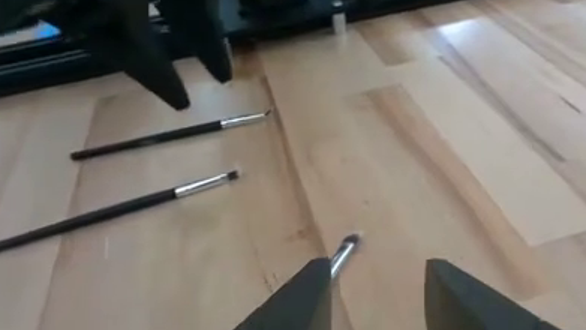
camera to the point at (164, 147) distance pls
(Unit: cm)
Close to 34.1 centimeters.
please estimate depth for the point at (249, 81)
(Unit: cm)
It's 40.1 centimeters away.
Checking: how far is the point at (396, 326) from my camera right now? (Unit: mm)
Its depth is about 198 millimeters.
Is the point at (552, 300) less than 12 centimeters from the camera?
Nope
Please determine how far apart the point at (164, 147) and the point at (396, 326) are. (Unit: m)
Looks like 0.209 meters.
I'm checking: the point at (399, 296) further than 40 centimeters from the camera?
Nope
